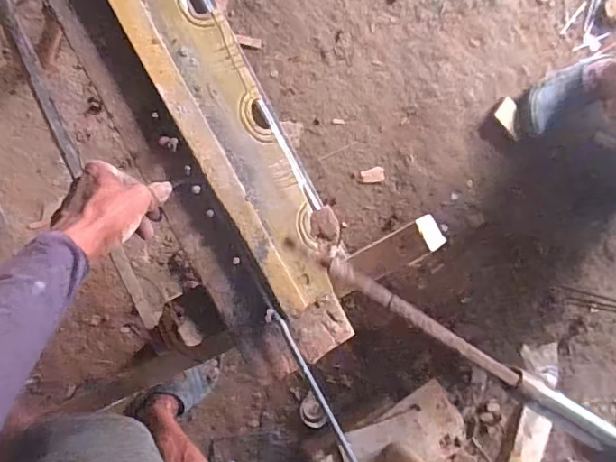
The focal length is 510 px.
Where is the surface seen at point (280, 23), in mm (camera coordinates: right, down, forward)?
(-77, -525, 1319)

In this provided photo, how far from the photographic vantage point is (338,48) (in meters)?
1.33

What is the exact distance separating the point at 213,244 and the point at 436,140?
42.65 inches

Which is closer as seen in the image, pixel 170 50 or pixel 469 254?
pixel 170 50

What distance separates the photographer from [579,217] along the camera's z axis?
5.061ft

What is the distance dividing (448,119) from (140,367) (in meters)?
1.07

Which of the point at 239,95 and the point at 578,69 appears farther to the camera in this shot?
the point at 578,69

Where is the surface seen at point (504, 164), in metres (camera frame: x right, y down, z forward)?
(0.518, -0.177, 1.491)

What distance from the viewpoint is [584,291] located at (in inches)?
62.12

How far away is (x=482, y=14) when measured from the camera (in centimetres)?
144.8

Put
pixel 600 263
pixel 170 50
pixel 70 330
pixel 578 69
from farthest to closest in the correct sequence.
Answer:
pixel 600 263 → pixel 578 69 → pixel 70 330 → pixel 170 50

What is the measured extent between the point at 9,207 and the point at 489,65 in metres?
1.29

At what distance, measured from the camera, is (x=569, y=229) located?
60.92 inches

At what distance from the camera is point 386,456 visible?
1.24 meters

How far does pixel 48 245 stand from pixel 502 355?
1.40 metres

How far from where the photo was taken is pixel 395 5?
1346mm

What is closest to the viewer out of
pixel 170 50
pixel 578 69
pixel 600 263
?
pixel 170 50

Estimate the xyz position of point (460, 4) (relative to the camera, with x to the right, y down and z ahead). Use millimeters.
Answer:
(377, -581, 1409)

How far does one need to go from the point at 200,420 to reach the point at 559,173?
1.18m

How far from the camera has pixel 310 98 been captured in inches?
52.24

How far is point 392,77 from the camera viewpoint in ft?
4.55

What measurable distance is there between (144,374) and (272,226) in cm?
97.2

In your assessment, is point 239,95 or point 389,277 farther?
point 389,277
